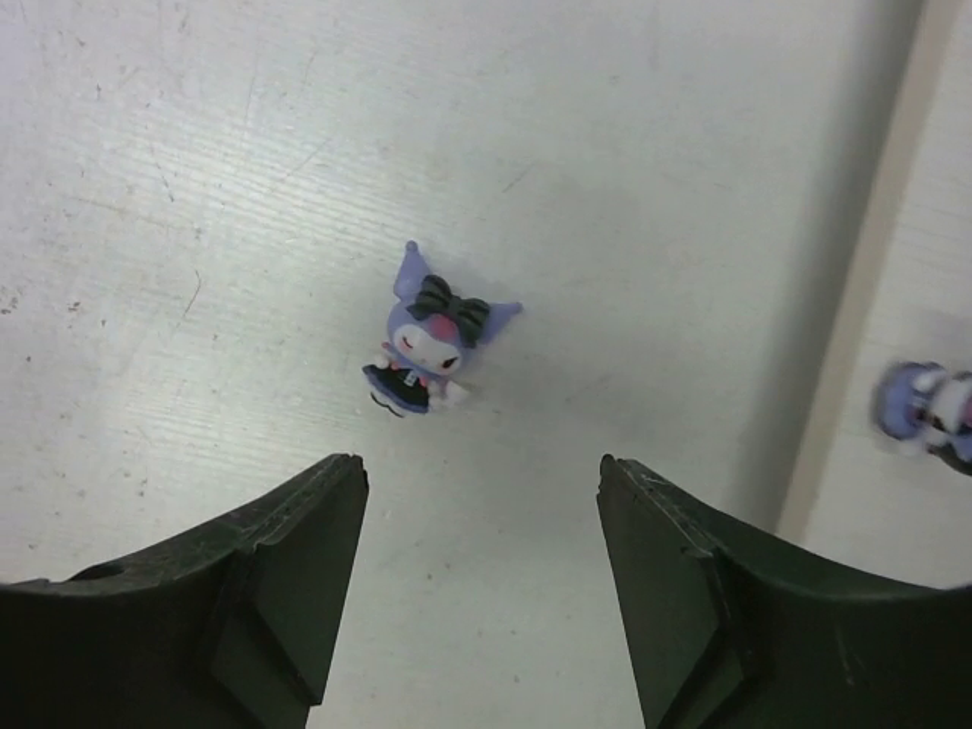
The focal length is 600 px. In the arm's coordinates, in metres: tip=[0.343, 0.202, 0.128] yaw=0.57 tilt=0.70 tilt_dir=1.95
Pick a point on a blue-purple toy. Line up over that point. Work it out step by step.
Blue-purple toy: pixel (429, 343)
Where the gripper would land: (438, 369)
Gap right in the picture ≈ -0.004 m
Gap up in the picture ≈ 0.011 m
Picture right, in the arm's axes = (cos(yaw), sin(yaw)) = (cos(0.57), sin(0.57)) = (0.842, 0.540)
Picture up, in the arm's axes = (-sin(yaw), cos(yaw)) = (-0.540, 0.842)
Move = gap right × picture right + gap up × picture up = -0.004 × (0.842, 0.540) + 0.011 × (-0.540, 0.842) = (-0.009, 0.007) m
Goal = tip + move = (0.343, 0.202) + (-0.009, 0.007) = (0.334, 0.209) m
Distance to move = √((-0.009)² + 0.007²) = 0.011 m
Lined up already (within 0.02 m)? 0.011 < 0.02, so yes
